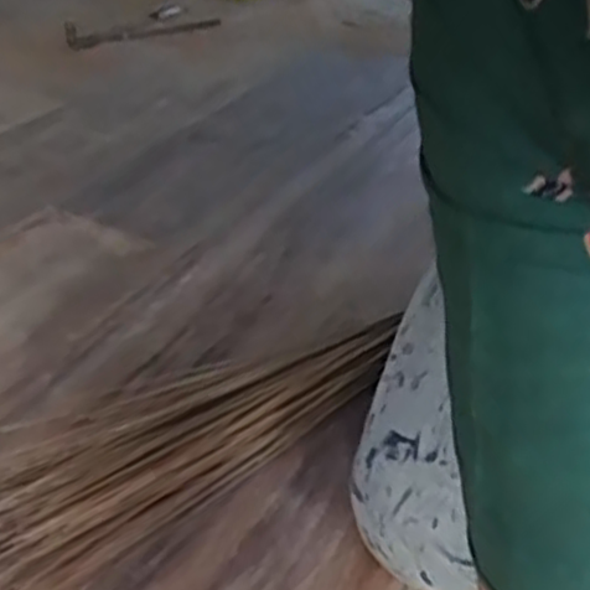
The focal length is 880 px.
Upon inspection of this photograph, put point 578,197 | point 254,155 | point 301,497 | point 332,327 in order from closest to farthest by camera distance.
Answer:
1. point 578,197
2. point 301,497
3. point 332,327
4. point 254,155

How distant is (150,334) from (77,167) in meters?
0.330

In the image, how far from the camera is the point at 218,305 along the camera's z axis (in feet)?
2.680

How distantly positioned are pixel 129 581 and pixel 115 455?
88 millimetres

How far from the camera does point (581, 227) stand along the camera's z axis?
22.0 centimetres

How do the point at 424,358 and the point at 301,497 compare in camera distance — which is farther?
the point at 301,497

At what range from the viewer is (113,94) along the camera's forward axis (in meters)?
1.184

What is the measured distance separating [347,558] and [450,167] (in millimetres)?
407

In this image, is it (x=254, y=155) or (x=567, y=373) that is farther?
(x=254, y=155)

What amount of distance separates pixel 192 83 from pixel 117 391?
25.69 inches

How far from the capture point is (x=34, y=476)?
59.1 centimetres

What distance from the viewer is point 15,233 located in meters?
0.898

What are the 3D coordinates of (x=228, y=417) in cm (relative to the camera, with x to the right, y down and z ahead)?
(-4.9, 9.0, 64.8)

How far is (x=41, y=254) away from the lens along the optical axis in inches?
34.26

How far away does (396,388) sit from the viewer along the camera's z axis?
0.546m

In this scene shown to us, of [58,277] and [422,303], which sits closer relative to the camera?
[422,303]

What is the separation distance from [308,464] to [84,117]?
651mm

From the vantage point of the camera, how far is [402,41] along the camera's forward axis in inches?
59.63

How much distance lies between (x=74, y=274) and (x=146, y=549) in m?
0.349

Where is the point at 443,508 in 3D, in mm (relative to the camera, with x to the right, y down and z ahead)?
(84, 122, 508)

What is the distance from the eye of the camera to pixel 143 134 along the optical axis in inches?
43.37

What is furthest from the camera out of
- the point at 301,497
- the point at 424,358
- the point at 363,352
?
the point at 363,352

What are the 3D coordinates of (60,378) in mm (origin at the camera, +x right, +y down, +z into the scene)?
(-191, 68, 712)
